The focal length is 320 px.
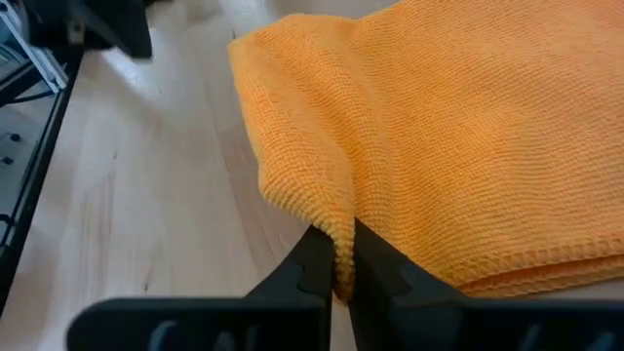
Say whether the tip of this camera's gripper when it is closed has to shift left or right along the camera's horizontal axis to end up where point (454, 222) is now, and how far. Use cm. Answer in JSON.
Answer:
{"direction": "right", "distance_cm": 4.2}

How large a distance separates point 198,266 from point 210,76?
185 millimetres

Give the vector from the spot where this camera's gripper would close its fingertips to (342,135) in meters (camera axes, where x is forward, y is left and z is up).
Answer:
(0.029, -0.003, 0.037)

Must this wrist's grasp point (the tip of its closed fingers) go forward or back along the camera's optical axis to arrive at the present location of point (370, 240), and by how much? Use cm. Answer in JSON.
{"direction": "back", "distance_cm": 2.9}

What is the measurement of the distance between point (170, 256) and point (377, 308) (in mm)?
154

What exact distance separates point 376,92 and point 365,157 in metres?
0.049

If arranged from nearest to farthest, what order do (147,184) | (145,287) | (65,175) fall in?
1. (145,287)
2. (147,184)
3. (65,175)

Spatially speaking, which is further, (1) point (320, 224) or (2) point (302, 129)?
(2) point (302, 129)

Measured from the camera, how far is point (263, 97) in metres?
0.132

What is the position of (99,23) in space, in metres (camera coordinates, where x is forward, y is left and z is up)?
(0.188, 0.129, 0.093)

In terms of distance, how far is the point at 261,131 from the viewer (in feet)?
0.391

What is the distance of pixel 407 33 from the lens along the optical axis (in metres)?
0.175

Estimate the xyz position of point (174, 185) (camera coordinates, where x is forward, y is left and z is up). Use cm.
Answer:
(21.7, 9.6, -0.7)

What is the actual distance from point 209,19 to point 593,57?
36.4cm

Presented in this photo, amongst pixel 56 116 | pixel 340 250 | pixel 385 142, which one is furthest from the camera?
pixel 56 116

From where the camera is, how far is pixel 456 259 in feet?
0.357

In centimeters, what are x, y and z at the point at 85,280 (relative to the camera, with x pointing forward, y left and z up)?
(20.2, 14.8, -6.8)

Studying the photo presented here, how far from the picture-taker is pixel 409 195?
13.0 cm

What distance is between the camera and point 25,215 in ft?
0.909

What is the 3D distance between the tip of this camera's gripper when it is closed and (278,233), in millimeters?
56

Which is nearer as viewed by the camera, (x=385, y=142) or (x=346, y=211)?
(x=346, y=211)

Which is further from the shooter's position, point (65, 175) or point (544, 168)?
point (65, 175)

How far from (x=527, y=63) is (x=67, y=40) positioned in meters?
0.307

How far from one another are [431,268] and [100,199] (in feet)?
0.830

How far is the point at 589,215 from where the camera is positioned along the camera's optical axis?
103mm

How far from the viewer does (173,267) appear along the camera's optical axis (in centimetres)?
17.5

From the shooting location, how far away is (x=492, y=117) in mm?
136
